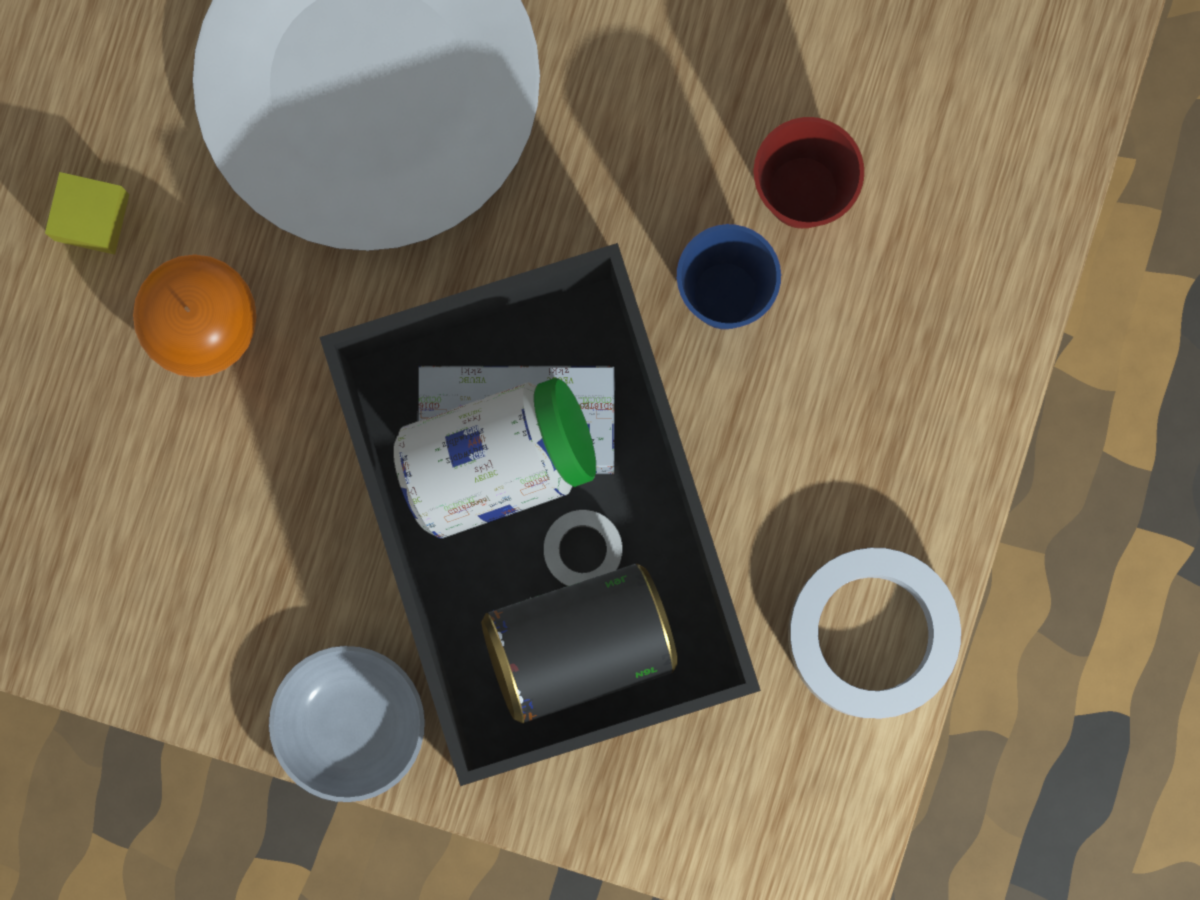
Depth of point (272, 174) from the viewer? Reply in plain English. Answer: 255 cm from the camera.
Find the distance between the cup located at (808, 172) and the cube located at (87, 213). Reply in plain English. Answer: Just about 48 cm.
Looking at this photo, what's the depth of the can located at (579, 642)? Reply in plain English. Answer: About 241 cm.
